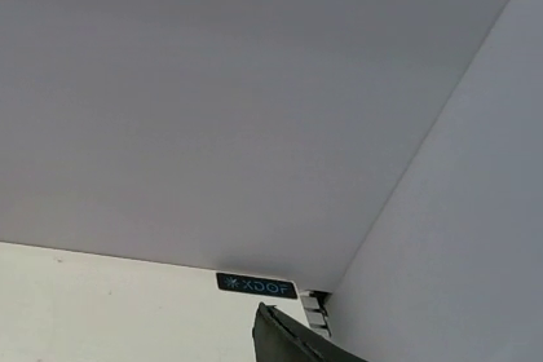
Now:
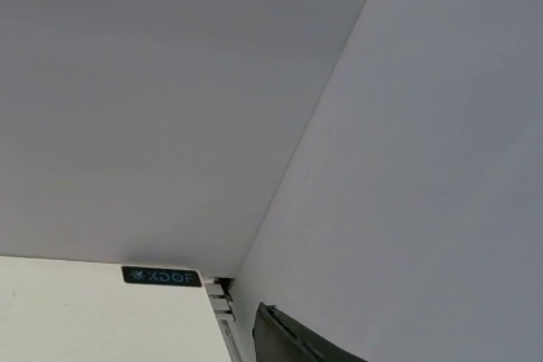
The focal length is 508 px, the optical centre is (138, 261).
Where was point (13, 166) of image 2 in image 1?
[118, 168]
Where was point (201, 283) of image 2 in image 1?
[296, 295]
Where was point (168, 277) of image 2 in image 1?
[263, 286]
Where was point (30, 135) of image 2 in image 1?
[137, 139]
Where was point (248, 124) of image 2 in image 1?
[360, 134]
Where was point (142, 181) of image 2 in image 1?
[244, 189]
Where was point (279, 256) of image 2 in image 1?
[384, 273]
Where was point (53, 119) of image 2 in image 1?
[161, 124]
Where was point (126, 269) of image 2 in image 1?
[220, 276]
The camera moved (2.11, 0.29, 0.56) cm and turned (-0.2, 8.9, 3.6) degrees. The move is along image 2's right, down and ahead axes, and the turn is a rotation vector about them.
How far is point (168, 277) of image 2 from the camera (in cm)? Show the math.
In image 1: (263, 286)
Lens distortion: small
Without the rotation = (263, 286) rotated by (0.2, -8.9, -3.6) degrees = (183, 278)
Shift in x = 183 − 168 = 15 px
Pixels from centre = 183 − 138 = 45 px
Depth = (focal length × move right − pixels from centre × move ahead) / shift = (508 × 2.11 − 45 × 0.56) / 15 = (1071.88 − 25.2) / 15 = 1046.68 / 15 = 69.8 cm
